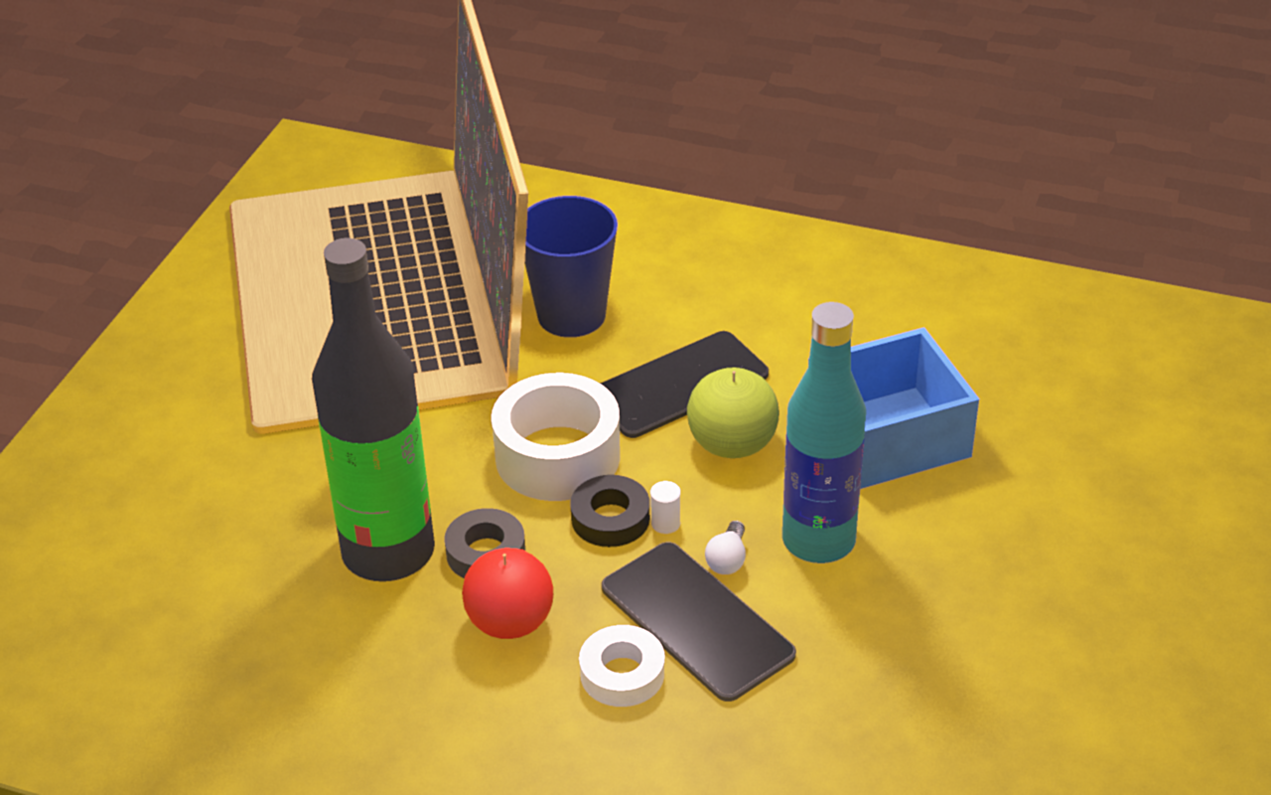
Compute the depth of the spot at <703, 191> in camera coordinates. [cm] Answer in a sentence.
By my estimate, the spot at <703, 191> is 329cm from the camera.

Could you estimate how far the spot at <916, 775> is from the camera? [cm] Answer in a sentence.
In this image, the depth of the spot at <916, 775> is roughly 142cm.

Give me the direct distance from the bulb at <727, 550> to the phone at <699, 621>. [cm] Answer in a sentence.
In the real scene, the bulb at <727, 550> and the phone at <699, 621> are separated by 6cm, point to point.

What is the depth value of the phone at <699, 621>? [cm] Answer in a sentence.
The camera's distance to the phone at <699, 621> comes out to 152cm.

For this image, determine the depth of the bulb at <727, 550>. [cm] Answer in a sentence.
The camera's distance to the bulb at <727, 550> comes out to 155cm.

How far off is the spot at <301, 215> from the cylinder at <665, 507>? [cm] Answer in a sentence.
From the cylinder at <665, 507> to the spot at <301, 215> it is 55cm.

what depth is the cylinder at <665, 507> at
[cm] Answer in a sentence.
The camera sees the cylinder at <665, 507> at a depth of 158cm.

